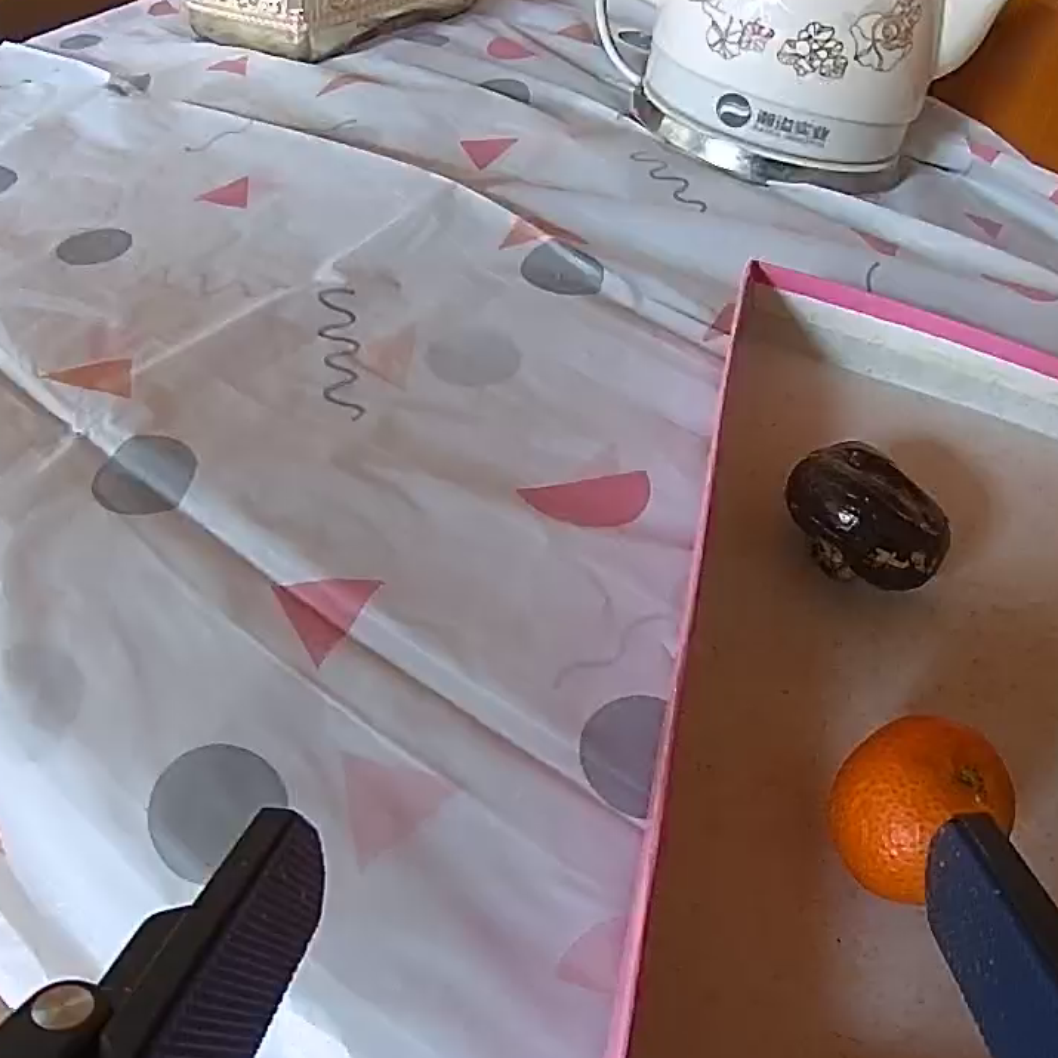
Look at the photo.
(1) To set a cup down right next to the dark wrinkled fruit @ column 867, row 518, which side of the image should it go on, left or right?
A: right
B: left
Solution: A
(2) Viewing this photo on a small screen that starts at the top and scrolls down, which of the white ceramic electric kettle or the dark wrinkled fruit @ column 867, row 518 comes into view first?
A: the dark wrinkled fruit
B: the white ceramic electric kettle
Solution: B
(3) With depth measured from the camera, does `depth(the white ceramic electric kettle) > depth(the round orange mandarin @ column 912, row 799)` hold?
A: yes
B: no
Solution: A
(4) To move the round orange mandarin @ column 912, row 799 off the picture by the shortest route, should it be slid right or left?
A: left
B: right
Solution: B
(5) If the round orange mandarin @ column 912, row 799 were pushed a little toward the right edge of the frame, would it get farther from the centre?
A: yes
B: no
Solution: A
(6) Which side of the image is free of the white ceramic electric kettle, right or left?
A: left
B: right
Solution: A
